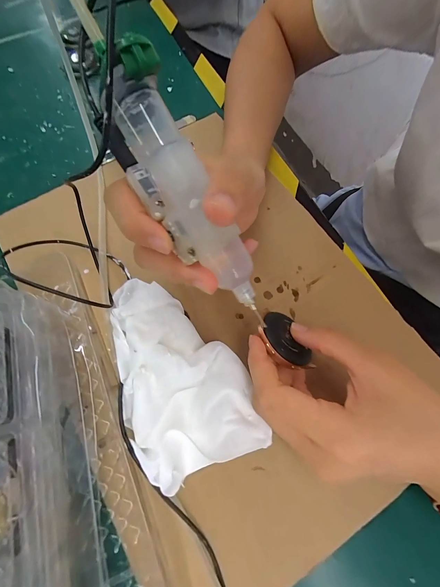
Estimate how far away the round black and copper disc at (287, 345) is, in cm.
18.2
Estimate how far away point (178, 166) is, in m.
0.114
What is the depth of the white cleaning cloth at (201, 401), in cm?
18.4
